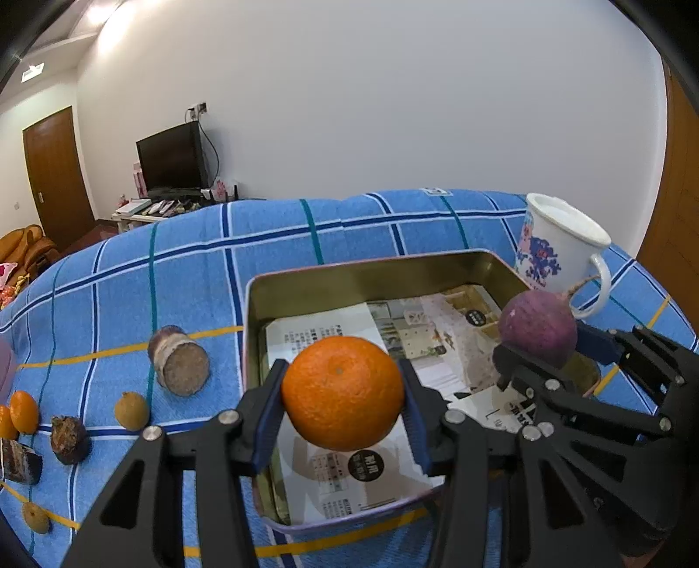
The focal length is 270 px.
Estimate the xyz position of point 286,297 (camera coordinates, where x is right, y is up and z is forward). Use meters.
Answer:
(-0.039, 0.001, 0.187)

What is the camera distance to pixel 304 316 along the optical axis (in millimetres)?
205

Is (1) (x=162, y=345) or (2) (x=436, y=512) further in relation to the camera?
(1) (x=162, y=345)

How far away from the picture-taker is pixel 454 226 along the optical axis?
0.256 meters

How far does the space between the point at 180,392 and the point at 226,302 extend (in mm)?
89

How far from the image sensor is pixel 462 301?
22.0 cm

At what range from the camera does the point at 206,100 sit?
111.9cm

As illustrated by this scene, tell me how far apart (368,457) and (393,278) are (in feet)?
0.429

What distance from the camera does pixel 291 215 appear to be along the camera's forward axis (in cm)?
23.3

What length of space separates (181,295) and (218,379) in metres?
0.088

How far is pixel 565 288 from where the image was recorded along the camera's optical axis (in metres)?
0.182

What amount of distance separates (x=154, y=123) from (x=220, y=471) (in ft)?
7.697

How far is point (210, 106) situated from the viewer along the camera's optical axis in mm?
1141

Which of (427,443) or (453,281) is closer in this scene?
(427,443)

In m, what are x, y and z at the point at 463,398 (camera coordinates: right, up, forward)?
(0.078, -0.064, 0.151)

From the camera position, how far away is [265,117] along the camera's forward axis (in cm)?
110.2

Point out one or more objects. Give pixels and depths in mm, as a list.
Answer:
- paper-lined tin [349, 273]: 190 mm
- orange [343, 391]: 84 mm

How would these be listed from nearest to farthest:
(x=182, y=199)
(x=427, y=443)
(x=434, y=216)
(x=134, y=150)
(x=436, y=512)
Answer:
(x=427, y=443) < (x=436, y=512) < (x=434, y=216) < (x=182, y=199) < (x=134, y=150)
